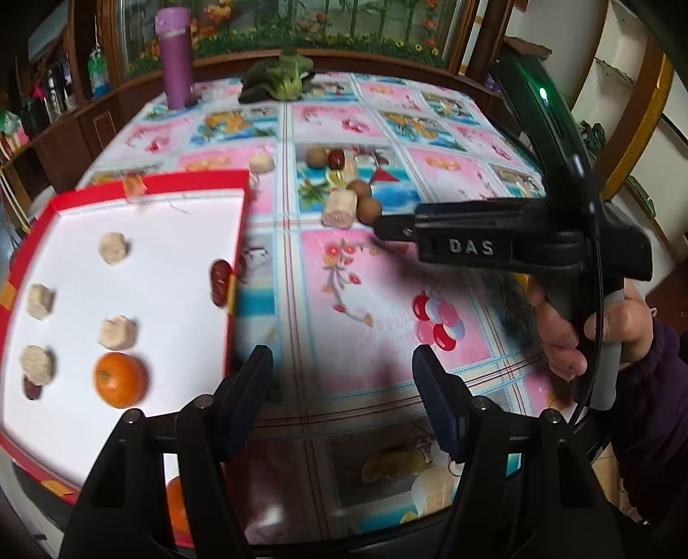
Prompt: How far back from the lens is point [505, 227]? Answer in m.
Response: 0.090 meters

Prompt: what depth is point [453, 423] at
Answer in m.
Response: 0.067 meters

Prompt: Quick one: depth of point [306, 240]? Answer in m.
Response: 0.199 meters

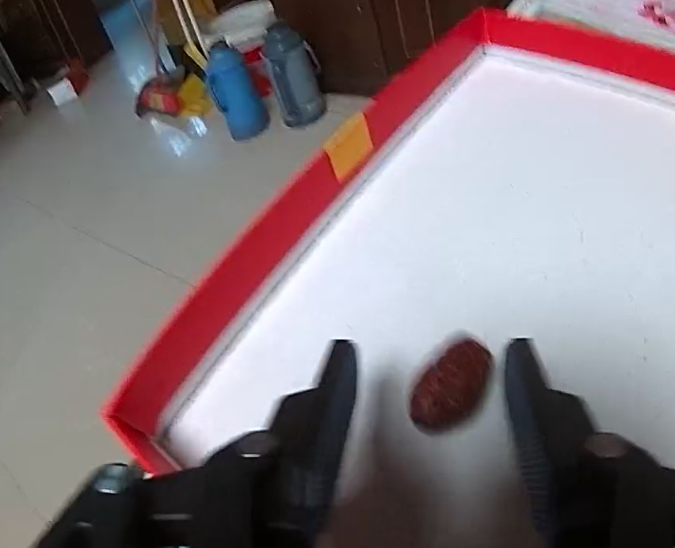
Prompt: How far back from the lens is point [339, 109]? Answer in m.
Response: 1.623 meters

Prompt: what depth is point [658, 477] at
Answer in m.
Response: 0.061 meters

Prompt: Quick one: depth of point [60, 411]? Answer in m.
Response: 1.161 meters

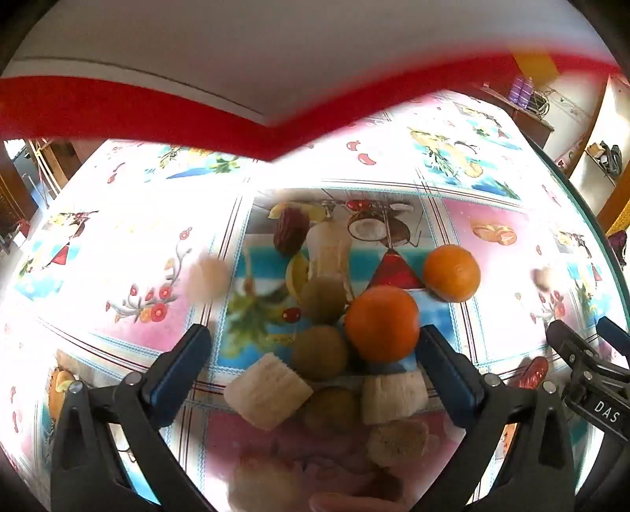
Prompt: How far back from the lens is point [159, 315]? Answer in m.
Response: 0.114 meters

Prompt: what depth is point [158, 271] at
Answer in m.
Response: 0.131 meters

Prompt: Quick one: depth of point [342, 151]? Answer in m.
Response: 0.204 meters

